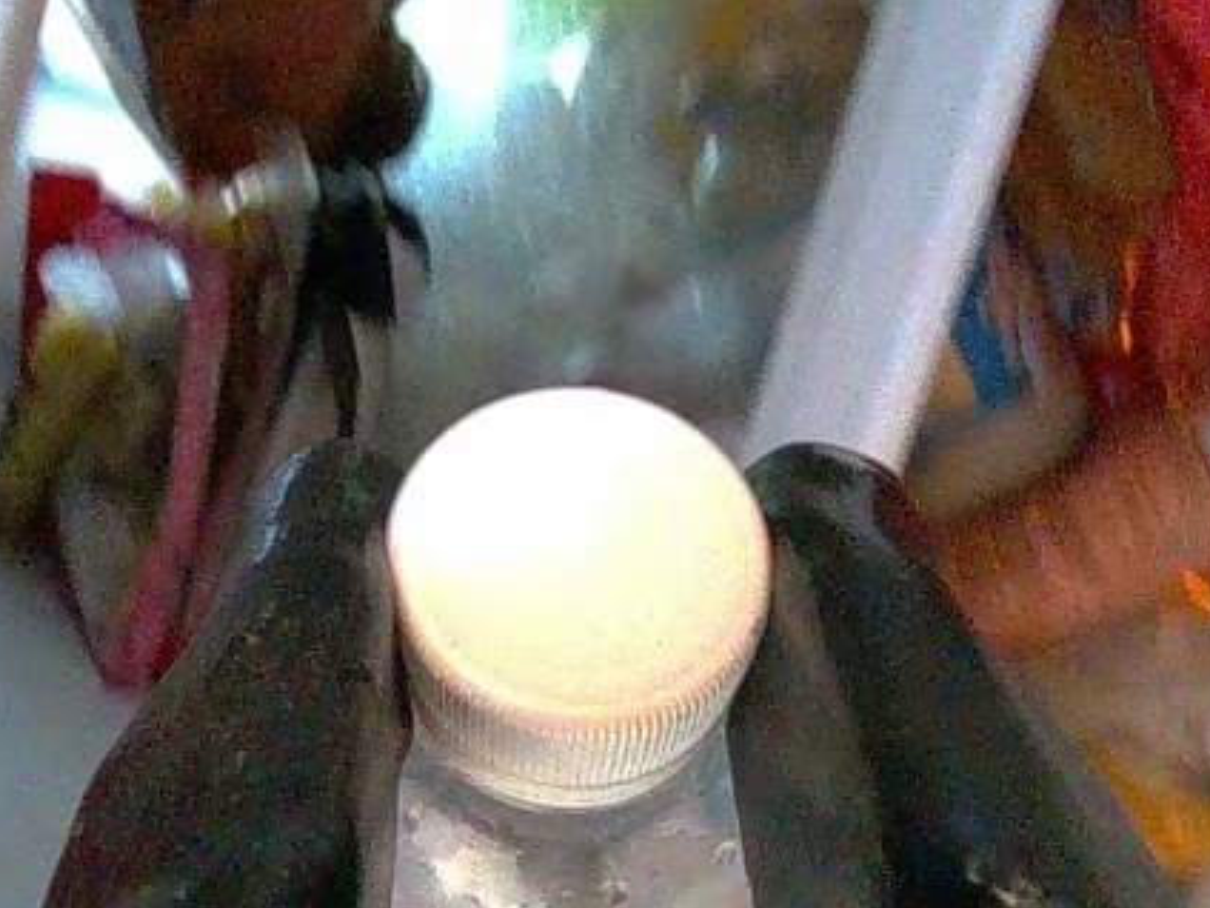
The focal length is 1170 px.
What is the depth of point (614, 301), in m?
0.416
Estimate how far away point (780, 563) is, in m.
0.085
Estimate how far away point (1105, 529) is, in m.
0.350
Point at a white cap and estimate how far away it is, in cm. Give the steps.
Position in the image: (575, 538)
Edges: (553, 389), (618, 800)
Span in pixels = sqrt((618 - 553)^2 + (800 - 389)^2) = 416 px
Physical span ≈ 3.1 cm
Distance from the camera = focal length * physical span / span in pixels = 1170 * 3.1 / 416 = 8.7 cm
